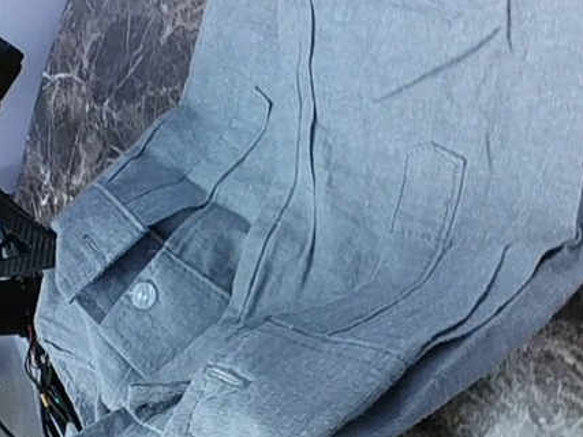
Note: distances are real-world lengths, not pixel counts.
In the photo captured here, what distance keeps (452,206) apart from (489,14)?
75 millimetres

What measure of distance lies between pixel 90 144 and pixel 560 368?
0.38 m

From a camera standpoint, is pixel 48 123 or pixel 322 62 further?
pixel 48 123

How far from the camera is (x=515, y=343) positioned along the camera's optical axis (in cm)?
12.8

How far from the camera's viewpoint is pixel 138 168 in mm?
246

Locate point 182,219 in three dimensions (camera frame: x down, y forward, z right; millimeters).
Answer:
(0, 228, -54)

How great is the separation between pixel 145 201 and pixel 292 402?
155 millimetres

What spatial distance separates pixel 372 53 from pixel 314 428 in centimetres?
15.3

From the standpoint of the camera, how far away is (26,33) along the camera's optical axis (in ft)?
1.63

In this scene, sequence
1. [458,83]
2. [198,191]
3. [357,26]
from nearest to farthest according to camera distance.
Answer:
[458,83] → [357,26] → [198,191]

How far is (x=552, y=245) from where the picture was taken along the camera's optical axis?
0.440 ft

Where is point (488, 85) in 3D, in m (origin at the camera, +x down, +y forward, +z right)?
(-0.049, 0.155, 0.071)

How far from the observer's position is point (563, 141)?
13.5 cm

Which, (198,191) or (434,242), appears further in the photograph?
(198,191)

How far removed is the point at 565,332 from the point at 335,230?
9.9cm

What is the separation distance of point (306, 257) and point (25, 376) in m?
0.49

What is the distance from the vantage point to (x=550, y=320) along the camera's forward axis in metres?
0.14

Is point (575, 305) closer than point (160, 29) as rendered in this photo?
Yes

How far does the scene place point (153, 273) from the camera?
0.21 metres

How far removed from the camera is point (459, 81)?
16.3cm

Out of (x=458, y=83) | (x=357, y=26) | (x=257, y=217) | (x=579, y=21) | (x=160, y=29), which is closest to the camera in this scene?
(x=579, y=21)

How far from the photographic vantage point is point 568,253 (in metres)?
0.13

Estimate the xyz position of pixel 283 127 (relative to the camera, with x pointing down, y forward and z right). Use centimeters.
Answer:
(-4.3, 21.9, -0.4)
